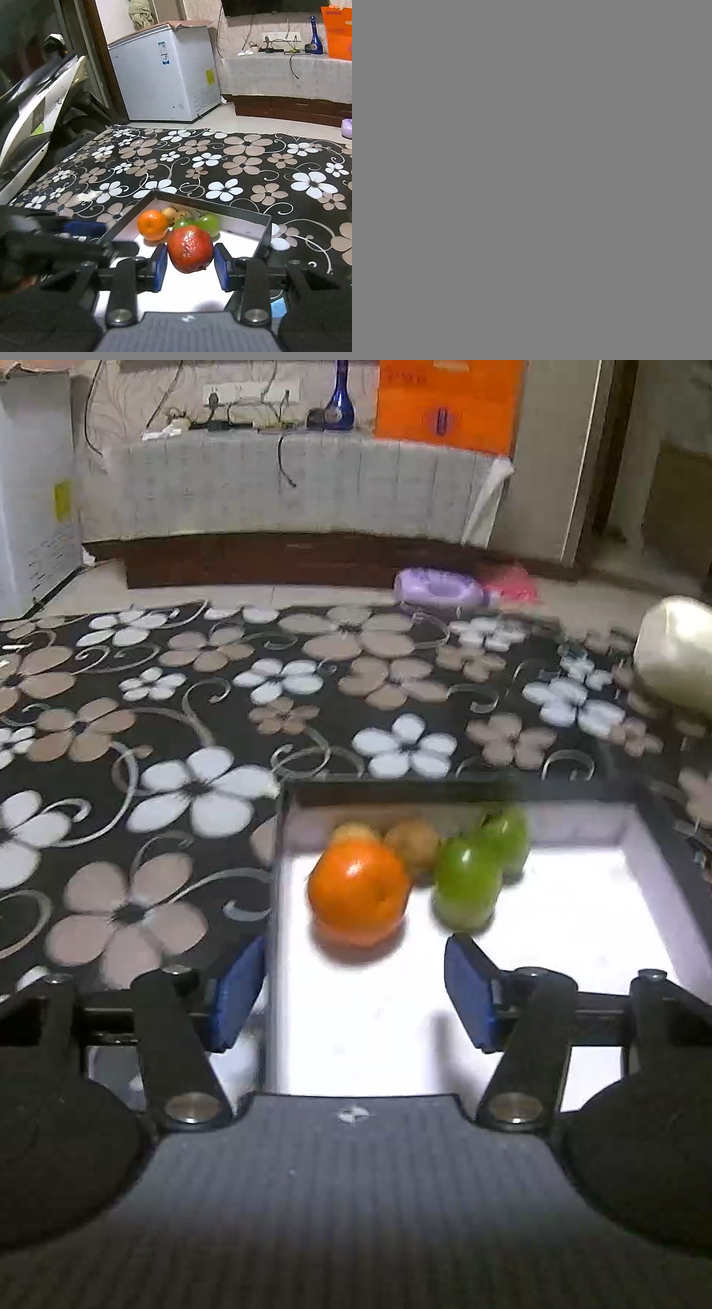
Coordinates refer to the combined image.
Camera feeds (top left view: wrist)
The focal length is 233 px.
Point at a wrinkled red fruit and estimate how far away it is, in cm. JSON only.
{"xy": [190, 248], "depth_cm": 13.6}
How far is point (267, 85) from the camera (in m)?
1.519
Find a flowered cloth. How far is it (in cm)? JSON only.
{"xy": [248, 162], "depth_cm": 40.9}
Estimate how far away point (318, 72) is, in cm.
122.2
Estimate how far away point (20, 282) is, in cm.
15.3
